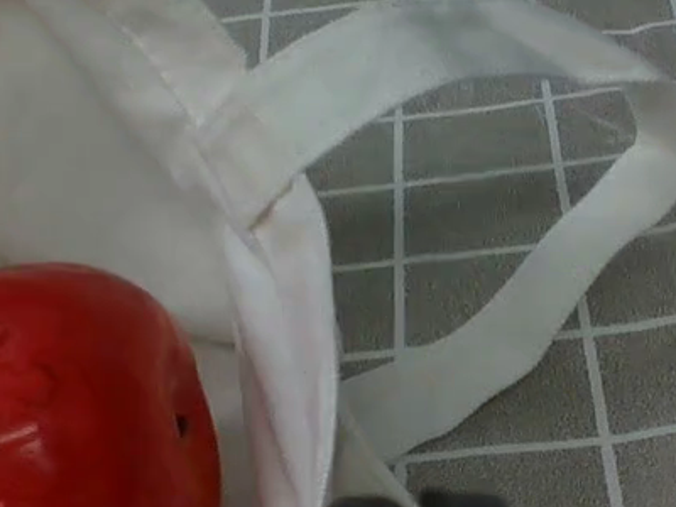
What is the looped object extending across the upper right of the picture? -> A white fabric strap
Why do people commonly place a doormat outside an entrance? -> A doormat allows people to wipe dirt and moisture from their shoes before entering.
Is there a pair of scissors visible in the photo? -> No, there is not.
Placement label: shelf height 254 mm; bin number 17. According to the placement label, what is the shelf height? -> 254 mm
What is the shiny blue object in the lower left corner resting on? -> The object is red, not blue; it rests on white fabric.
Need depth of pixel <492, 396> from the camera. In mm, please. -> 384 mm
How do pixel <259, 257> and pixel <487, 306> compare, which is closer to the camera? -> Pixel <259, 257>
